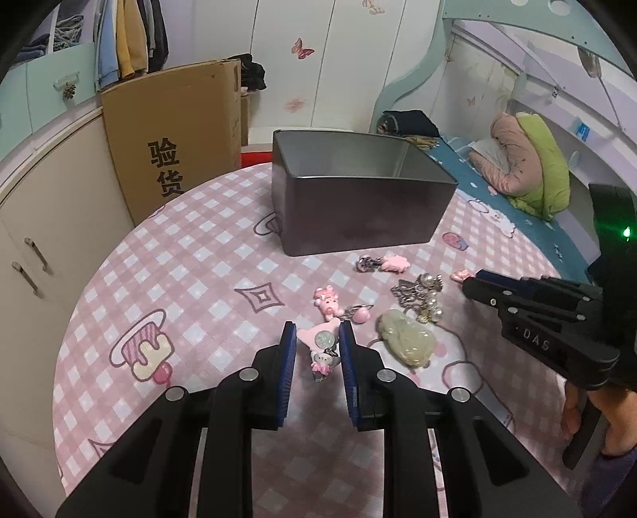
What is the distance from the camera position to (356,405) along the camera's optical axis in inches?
2.60

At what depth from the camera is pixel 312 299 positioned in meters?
0.166

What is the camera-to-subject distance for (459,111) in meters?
1.311

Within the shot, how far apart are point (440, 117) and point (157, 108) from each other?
1.692 m

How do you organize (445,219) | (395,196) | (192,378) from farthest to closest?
(445,219), (395,196), (192,378)

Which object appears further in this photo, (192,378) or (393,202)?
(393,202)

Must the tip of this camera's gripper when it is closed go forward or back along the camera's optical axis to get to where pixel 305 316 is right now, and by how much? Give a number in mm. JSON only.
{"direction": "forward", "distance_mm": 26}

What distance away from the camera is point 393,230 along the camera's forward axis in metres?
0.196

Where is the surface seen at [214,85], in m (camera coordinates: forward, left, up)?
(0.503, 0.294, 0.507)

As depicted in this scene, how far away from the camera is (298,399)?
121 millimetres

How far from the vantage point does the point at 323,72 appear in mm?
1075

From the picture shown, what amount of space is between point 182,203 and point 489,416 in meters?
0.277

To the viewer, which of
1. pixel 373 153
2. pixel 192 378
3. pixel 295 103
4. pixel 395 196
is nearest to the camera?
pixel 192 378

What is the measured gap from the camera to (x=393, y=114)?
1.168 m

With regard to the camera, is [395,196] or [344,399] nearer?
[344,399]

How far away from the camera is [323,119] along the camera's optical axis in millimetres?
1316

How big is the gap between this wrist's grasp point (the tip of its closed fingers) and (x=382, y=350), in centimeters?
4.6

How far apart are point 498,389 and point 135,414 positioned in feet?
0.792

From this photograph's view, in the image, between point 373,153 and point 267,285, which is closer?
point 267,285

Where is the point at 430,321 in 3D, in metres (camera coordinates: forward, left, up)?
(0.166, -0.081, -0.040)

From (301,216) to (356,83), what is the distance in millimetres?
1466

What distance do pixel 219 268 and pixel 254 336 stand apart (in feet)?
0.201

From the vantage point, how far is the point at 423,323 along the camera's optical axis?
0.538ft

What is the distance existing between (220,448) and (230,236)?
6.85 inches

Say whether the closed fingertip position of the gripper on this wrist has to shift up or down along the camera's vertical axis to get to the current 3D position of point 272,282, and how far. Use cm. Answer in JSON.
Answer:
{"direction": "up", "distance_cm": 2.4}

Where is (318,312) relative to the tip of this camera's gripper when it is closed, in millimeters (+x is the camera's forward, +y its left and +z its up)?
(30, 1, 5)

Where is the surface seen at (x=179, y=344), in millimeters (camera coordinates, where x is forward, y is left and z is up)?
(130, 87, -48)
